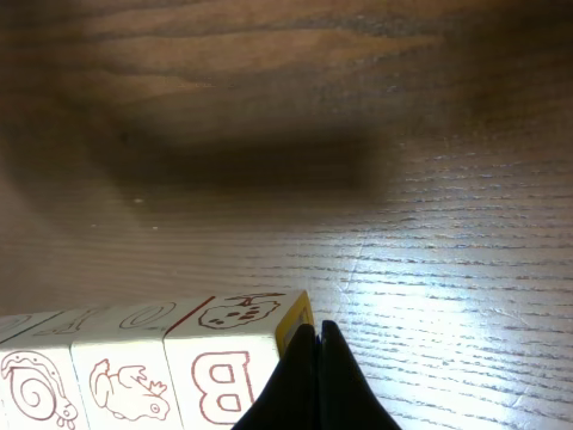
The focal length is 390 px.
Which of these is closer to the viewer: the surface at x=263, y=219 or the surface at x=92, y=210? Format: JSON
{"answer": "surface at x=263, y=219"}

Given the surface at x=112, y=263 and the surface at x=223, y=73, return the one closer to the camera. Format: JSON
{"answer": "surface at x=223, y=73"}

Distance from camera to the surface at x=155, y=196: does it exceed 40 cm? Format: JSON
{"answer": false}

